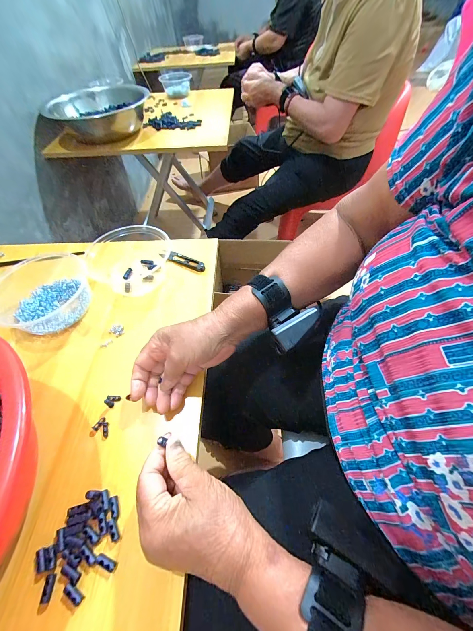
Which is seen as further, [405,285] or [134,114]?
[134,114]

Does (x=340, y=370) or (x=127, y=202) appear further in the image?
(x=127, y=202)

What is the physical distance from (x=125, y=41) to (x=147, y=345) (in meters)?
1.69

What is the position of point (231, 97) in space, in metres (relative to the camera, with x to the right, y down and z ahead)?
(-0.023, -0.927, 1.098)

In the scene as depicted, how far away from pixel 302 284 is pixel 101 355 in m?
0.30

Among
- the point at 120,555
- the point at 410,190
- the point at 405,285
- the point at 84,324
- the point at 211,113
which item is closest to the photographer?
the point at 405,285

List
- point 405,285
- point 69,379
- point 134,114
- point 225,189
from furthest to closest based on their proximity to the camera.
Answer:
point 225,189 → point 134,114 → point 69,379 → point 405,285

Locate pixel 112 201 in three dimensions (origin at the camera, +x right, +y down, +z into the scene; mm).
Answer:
(-570, -523, 1190)

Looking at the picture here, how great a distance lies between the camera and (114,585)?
235 millimetres

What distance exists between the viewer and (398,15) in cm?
60.2

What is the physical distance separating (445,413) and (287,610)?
16.5 centimetres

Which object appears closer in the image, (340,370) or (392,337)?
(392,337)

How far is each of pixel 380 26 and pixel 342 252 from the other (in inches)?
28.09

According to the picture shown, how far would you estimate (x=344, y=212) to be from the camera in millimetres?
308

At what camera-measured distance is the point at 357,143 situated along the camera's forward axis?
32.49 inches

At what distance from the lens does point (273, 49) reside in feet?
4.97

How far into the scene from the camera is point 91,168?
103.8 cm

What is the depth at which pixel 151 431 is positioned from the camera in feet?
1.05

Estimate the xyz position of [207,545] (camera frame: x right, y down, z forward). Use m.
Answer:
(-0.022, 0.174, 0.195)

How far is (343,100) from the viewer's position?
70.9 cm

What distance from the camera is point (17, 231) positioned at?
75.8 centimetres

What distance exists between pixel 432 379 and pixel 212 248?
40.5 centimetres

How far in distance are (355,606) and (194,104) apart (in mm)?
1361
